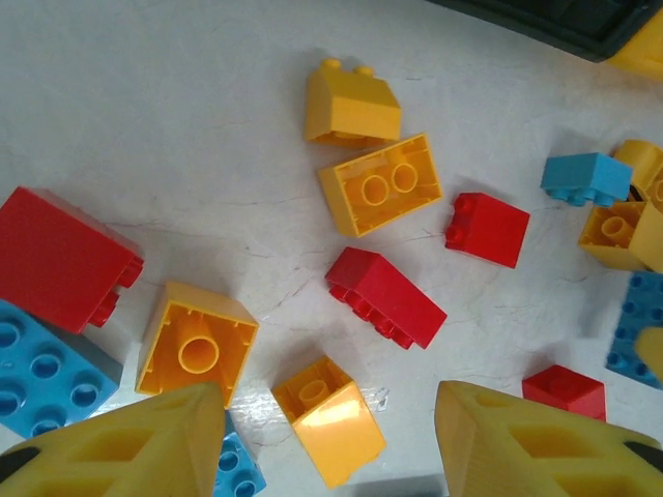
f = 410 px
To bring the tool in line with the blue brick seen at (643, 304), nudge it right.
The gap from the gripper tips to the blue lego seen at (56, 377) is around 10.5 centimeters.
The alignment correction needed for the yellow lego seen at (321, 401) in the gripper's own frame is 0.2 centimeters to the left and 6.0 centimeters down.
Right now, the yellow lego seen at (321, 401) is 8.3 centimeters from the gripper tips.
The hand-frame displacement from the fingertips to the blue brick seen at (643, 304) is 18.6 centimeters to the right, 6.0 centimeters down and 12.9 centimeters forward.
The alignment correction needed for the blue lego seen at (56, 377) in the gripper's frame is 9.4 centimeters to the left and 2.8 centimeters down.
